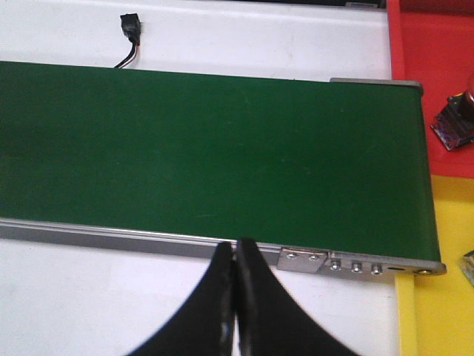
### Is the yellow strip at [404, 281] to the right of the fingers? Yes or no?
yes

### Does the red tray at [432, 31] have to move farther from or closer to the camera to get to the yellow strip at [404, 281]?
closer

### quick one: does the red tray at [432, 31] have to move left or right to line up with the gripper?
left

